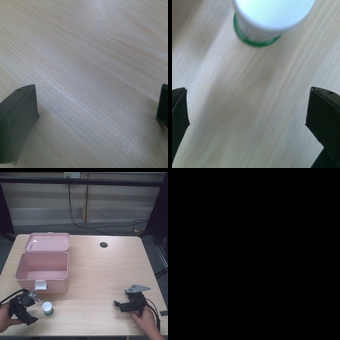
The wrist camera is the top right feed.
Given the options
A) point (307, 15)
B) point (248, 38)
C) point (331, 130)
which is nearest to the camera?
point (331, 130)

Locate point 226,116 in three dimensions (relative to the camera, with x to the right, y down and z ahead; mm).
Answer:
(-24, 27, 142)

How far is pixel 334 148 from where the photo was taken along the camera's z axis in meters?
0.083

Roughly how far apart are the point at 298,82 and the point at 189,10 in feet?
0.343

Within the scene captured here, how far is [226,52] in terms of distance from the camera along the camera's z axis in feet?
0.457

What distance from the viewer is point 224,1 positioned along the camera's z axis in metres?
0.137

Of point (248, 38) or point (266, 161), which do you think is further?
point (266, 161)

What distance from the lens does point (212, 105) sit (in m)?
0.140

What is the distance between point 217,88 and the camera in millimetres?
140

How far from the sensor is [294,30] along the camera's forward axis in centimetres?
14.6

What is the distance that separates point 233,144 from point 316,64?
0.094 metres

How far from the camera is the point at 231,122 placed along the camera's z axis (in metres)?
0.143

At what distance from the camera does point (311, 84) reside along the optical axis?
0.150 meters

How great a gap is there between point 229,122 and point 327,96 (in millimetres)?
81

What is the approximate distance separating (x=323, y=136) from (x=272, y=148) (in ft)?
0.220

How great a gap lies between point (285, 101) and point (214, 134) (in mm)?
64

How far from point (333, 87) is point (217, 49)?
0.099 meters

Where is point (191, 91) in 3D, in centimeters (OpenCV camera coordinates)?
(-5.3, 0.6, 13.7)

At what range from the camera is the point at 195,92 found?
137 mm

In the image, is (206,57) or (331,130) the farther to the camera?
(206,57)

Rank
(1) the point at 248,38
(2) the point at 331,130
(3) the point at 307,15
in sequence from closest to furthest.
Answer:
1. (2) the point at 331,130
2. (1) the point at 248,38
3. (3) the point at 307,15

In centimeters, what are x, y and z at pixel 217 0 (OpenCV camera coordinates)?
(-3.0, -6.6, 13.6)

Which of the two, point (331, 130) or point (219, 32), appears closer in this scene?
point (331, 130)
